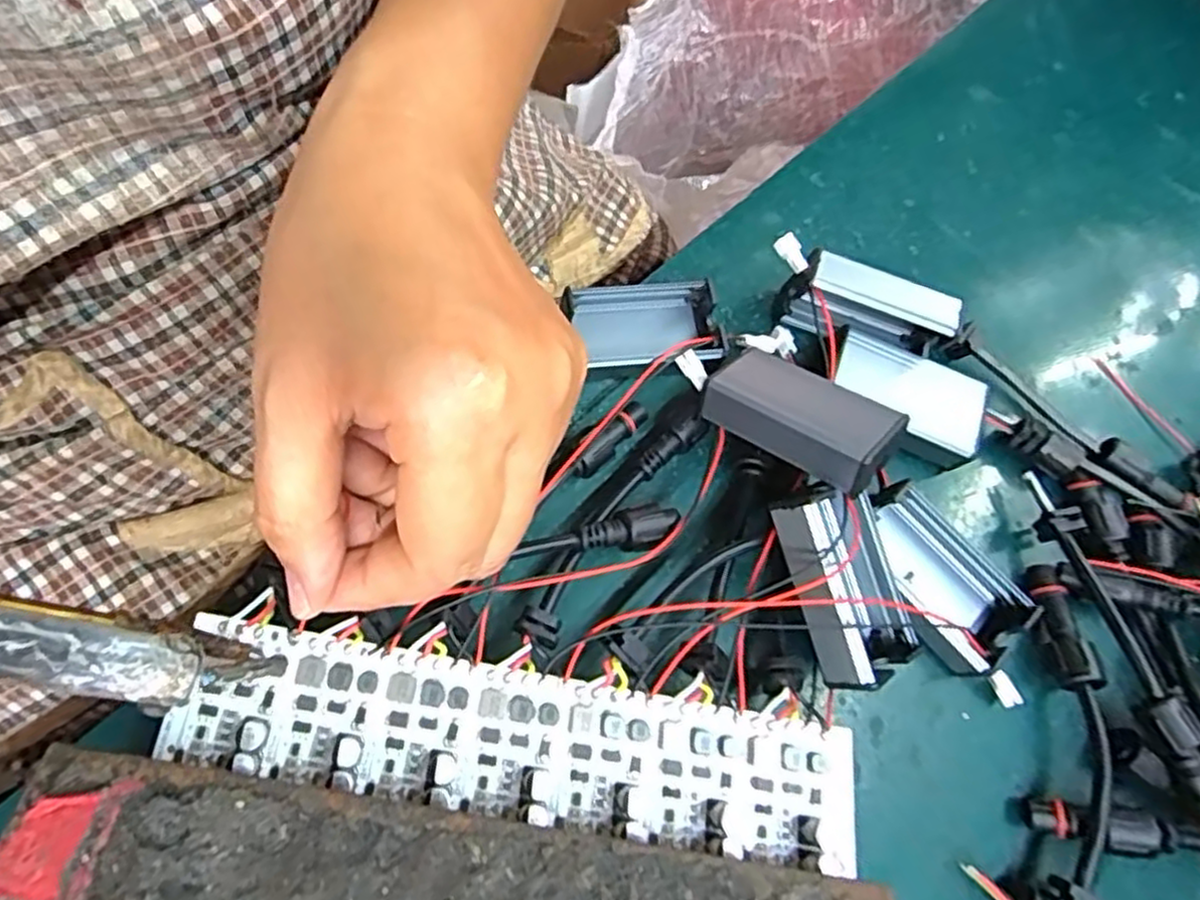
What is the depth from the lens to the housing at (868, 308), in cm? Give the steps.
Edges: (780, 288), (964, 321)
Physical span across the line of sight ~ 6.4 cm
Span in pixels = sqrt((964 - 780)**2 + (321 - 288)**2) = 187 px
Focal length ~ 730 px
Depth = focal length * physical span / span in pixels = 730 * 6.4 / 187 = 25.0 cm
